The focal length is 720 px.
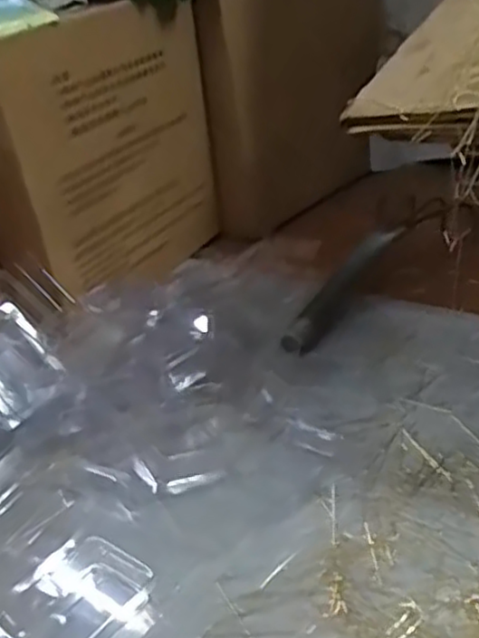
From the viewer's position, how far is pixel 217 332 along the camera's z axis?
24.59 inches

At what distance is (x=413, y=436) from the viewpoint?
525 mm

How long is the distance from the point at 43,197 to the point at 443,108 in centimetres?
35.7

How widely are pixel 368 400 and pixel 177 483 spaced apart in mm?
171

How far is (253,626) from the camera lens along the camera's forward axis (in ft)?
1.317

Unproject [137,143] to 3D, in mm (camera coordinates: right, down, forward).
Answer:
(-104, -178, 752)

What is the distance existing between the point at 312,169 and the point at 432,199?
17.9 cm

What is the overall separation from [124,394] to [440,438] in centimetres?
25.2

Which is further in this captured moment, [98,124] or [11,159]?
[98,124]

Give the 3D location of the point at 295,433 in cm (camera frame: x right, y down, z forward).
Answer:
(4.4, 8.9, 54.7)

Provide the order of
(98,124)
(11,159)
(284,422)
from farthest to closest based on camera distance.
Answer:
(98,124) > (11,159) > (284,422)

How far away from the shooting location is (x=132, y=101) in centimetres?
73.5

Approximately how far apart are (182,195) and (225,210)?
0.075 m

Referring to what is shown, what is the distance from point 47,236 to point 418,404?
1.164 ft

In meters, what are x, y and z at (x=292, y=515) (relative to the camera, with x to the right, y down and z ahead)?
(0.035, 0.133, 0.473)

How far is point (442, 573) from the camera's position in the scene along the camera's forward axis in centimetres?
41.4

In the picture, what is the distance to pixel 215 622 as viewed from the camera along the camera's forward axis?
16.10 inches

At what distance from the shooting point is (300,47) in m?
0.868

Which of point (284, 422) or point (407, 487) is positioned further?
point (284, 422)

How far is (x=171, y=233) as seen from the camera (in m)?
0.827

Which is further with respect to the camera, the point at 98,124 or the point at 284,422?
the point at 98,124

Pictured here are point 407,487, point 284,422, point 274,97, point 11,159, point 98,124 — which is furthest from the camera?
point 274,97

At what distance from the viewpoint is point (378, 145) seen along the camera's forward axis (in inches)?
40.37
